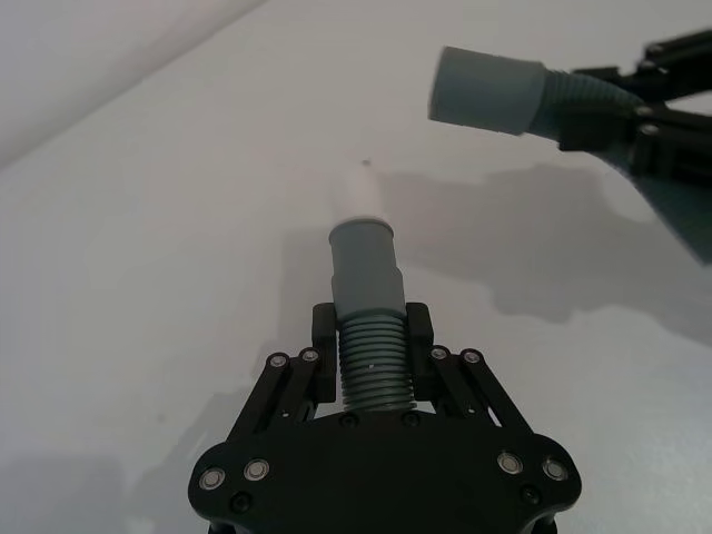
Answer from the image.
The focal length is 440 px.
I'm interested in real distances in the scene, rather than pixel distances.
The distance separating point (318, 362) and point (322, 22) is roughly 30 cm.
From the lens, point (318, 362) is about 13 cm away.
Of point (617, 246) and point (318, 159), the one nearer the lens is point (617, 246).
From the lens, point (661, 349) is about 20 cm away.
Relative to the camera, point (322, 22) sits at a depth of 33 cm.
The distance between the camera and point (238, 205) comes out to 25 cm.
From where the picture was taken, point (656, 275) is about 22 cm away.
